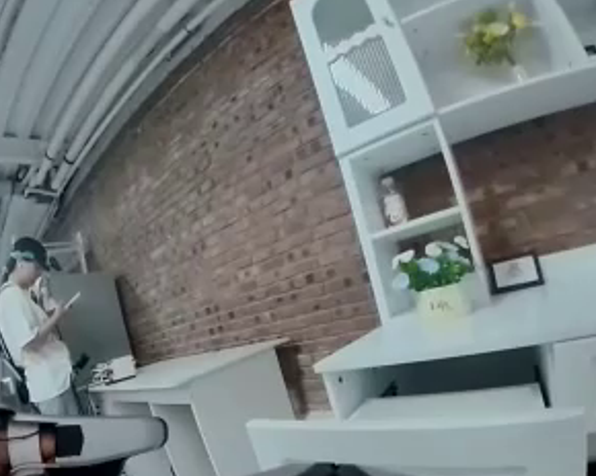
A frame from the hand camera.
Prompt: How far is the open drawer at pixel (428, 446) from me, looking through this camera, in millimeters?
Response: 231 millimeters.

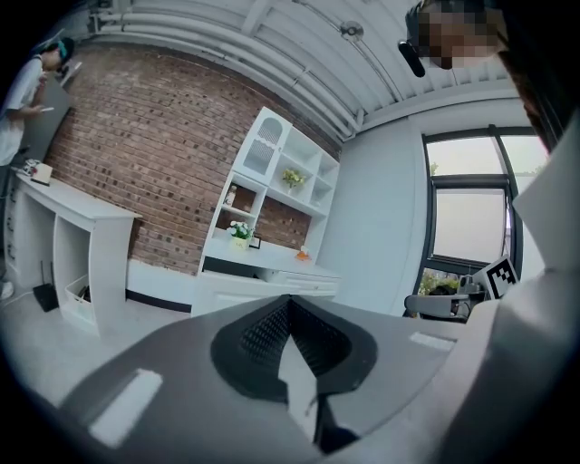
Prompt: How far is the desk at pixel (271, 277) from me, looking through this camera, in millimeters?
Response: 757 millimeters.

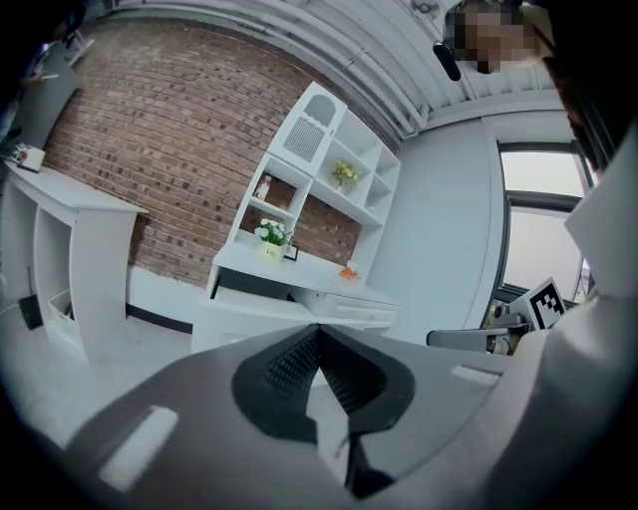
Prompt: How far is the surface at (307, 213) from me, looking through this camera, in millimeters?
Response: 1168 millimeters.

